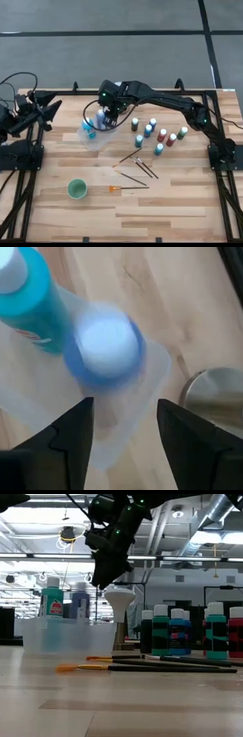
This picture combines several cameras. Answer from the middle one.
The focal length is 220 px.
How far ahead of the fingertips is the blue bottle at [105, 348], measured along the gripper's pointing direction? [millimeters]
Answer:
14 mm
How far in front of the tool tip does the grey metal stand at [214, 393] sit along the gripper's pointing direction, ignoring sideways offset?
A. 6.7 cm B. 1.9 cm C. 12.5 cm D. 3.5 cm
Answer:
C
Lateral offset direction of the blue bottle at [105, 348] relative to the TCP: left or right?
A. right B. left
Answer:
B
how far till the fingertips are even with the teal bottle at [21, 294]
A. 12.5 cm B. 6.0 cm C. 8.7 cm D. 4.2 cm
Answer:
D
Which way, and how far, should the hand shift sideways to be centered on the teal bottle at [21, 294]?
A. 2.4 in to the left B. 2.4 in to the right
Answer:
A
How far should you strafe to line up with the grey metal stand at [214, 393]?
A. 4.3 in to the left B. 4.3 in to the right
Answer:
B
